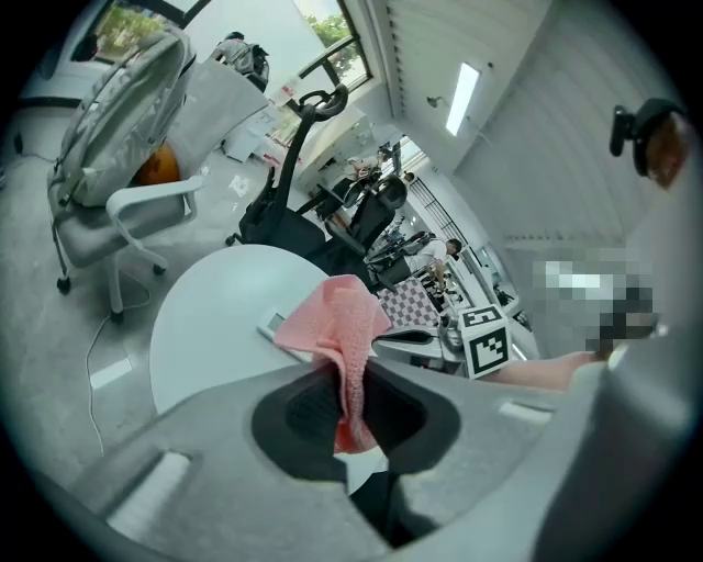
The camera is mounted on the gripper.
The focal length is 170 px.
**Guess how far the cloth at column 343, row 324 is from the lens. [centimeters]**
9.6 cm

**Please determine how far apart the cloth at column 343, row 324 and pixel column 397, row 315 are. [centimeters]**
203.0 cm

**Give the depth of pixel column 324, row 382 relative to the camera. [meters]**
0.079 m

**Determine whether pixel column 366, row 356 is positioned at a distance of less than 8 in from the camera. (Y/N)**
Y

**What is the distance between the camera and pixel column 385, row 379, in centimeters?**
7.5 cm

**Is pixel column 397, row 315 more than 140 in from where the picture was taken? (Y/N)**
N

